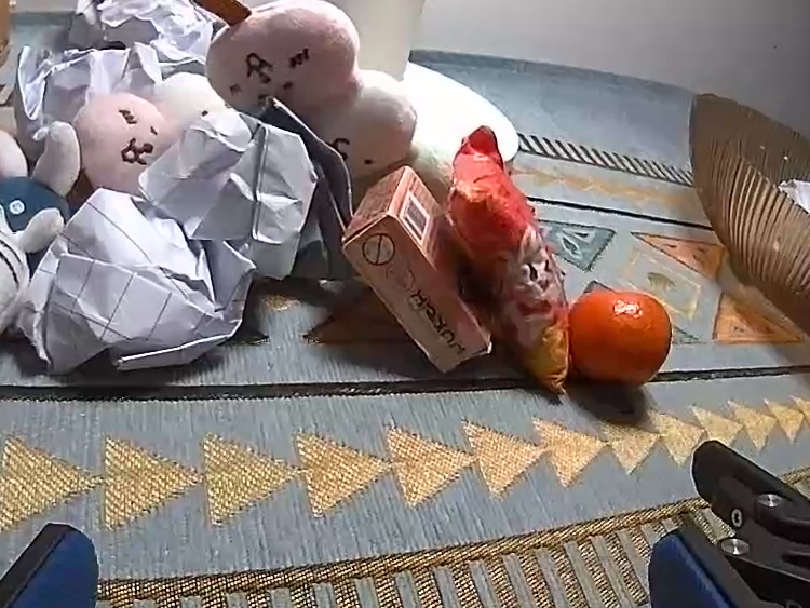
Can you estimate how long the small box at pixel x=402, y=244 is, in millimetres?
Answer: It measures roughly 63 mm.
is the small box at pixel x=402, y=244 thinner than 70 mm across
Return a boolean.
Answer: true
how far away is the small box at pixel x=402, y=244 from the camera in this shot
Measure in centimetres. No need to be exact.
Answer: I'd estimate 19 cm.
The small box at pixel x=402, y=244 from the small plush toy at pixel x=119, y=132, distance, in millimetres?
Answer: My estimate is 106 mm.
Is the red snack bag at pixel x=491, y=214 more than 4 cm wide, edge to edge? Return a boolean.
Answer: false
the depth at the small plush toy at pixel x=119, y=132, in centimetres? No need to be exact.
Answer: Roughly 21 cm.
